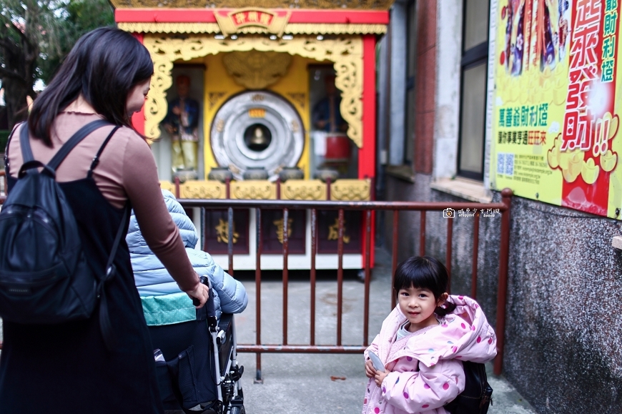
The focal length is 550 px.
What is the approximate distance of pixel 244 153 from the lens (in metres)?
6.79

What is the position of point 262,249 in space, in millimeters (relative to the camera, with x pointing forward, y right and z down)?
(6355, -560, 490)

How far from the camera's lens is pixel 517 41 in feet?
11.4

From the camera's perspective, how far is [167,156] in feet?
23.1

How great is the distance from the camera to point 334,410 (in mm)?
3242

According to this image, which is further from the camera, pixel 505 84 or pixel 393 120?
pixel 393 120

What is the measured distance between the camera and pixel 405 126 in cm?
802

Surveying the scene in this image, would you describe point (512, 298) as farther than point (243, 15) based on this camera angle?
No

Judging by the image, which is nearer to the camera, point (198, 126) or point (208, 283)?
point (208, 283)

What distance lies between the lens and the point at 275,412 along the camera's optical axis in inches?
127

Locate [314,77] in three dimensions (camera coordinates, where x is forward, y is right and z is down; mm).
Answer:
(6883, 49, -1627)

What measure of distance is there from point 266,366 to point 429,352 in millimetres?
2145

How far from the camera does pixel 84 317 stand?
4.65 feet

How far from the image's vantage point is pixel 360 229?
634 centimetres

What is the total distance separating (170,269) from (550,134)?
2.28 meters

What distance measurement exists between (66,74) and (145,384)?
0.92 m

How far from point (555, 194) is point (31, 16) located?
688 cm

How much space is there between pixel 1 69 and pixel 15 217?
20.7 ft

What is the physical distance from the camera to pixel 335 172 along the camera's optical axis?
20.8 feet

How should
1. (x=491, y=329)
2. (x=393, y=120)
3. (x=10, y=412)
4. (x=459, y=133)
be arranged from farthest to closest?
1. (x=393, y=120)
2. (x=459, y=133)
3. (x=491, y=329)
4. (x=10, y=412)

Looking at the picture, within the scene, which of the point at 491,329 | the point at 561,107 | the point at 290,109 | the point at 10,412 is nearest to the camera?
the point at 10,412

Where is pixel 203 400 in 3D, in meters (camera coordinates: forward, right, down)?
(2.29, -0.45, 0.81)

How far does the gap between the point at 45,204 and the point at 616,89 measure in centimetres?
231
